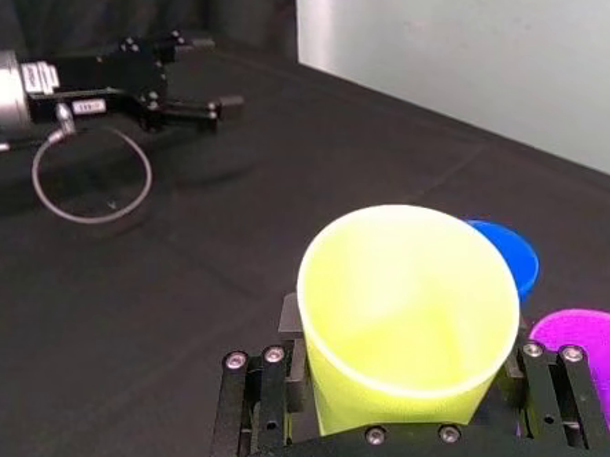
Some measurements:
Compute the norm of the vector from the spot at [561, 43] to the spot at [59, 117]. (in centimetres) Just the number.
66
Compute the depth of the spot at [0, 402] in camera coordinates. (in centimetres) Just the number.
32
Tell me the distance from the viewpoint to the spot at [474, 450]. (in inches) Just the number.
5
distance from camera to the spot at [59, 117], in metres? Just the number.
0.39
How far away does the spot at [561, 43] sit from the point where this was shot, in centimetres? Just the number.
73
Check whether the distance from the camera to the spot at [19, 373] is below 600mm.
yes
